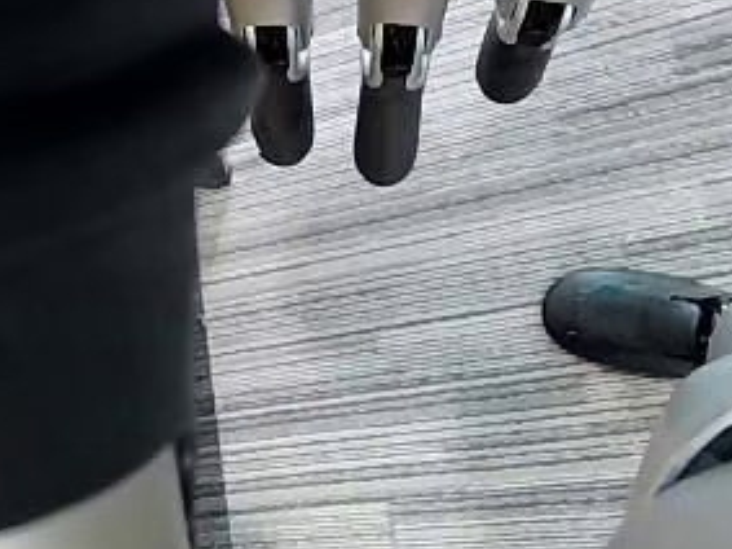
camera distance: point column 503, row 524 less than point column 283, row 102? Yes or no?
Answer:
no
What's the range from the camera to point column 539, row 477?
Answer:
Somewhere near 0.566m.
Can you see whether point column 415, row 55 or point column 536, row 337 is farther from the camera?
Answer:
point column 536, row 337
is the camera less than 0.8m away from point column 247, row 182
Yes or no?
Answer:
yes
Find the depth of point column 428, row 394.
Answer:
About 0.596m from the camera.
